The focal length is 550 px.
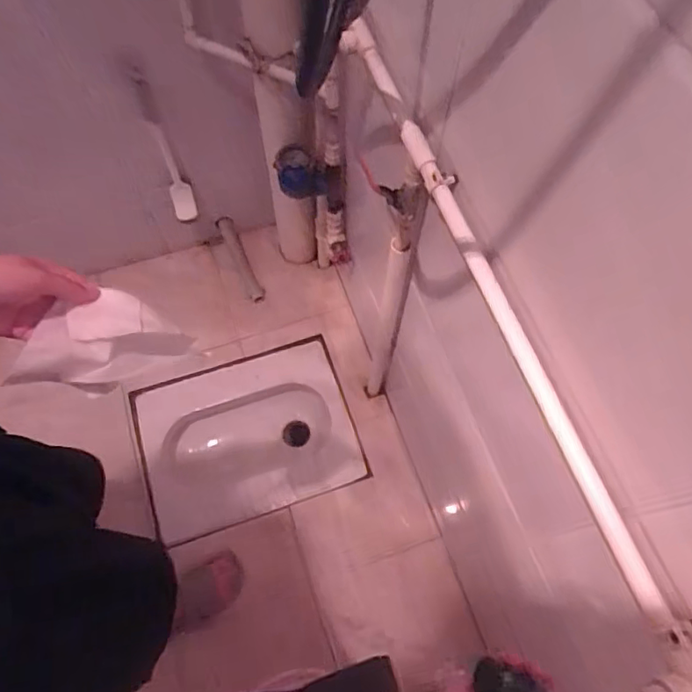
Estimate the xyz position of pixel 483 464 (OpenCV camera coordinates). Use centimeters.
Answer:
(34.3, 29.4, 137.5)

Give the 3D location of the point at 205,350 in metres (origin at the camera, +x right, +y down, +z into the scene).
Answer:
(-0.389, 0.013, 1.522)

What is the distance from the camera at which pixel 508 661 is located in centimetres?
48.1

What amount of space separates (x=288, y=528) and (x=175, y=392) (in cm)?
48.9

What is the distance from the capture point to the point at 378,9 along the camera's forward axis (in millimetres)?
709

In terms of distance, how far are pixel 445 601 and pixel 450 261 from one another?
89.0cm

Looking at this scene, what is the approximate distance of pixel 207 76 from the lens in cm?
115.5

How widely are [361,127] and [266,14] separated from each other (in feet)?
0.824

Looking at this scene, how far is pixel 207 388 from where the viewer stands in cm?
153.9

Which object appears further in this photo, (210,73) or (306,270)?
(306,270)

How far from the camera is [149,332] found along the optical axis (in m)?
0.499

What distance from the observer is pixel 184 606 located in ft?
4.017

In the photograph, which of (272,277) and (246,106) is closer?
(246,106)

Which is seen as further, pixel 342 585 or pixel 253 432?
pixel 253 432

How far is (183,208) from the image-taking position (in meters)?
1.412

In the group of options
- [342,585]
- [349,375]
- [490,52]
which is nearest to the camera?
[490,52]

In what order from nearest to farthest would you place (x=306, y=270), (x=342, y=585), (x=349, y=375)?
(x=342, y=585) < (x=349, y=375) < (x=306, y=270)

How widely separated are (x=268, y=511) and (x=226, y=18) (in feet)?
3.601

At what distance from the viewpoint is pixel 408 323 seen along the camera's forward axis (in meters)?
1.447

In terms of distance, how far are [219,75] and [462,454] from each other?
1036mm

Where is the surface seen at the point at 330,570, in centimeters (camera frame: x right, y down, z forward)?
(-3.8, 56.0, 137.6)

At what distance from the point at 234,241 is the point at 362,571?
1029 mm

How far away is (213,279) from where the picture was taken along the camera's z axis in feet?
5.356
